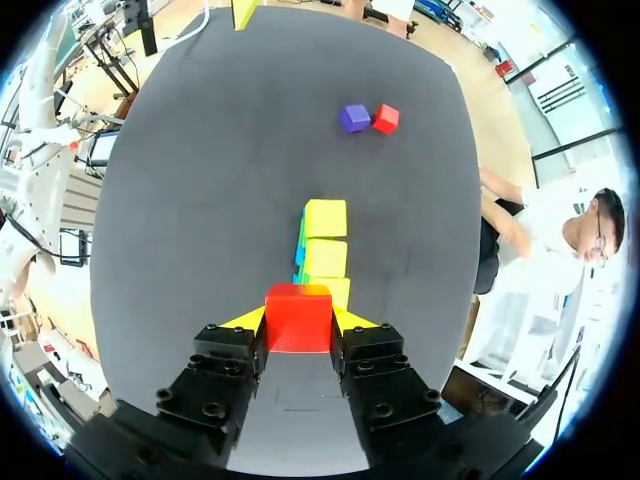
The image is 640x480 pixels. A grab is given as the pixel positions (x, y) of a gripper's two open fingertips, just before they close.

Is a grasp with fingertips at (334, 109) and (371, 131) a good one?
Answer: Yes

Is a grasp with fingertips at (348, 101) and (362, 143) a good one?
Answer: Yes

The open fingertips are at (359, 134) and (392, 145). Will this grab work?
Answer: No

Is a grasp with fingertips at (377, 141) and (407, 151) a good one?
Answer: No

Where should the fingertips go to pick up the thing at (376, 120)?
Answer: [[368, 114], [398, 128]]

